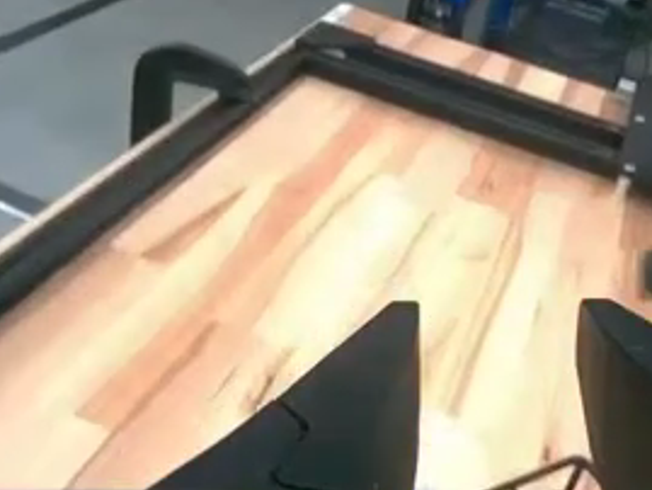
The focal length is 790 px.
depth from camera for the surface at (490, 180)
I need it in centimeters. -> 63.7 centimetres.
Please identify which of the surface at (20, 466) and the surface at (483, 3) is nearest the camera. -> The surface at (20, 466).
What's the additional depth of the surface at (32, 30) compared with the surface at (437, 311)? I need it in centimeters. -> 206.8 centimetres.
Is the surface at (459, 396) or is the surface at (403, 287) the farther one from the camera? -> The surface at (403, 287).
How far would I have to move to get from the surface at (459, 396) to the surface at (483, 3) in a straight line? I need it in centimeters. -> 168.1 centimetres.
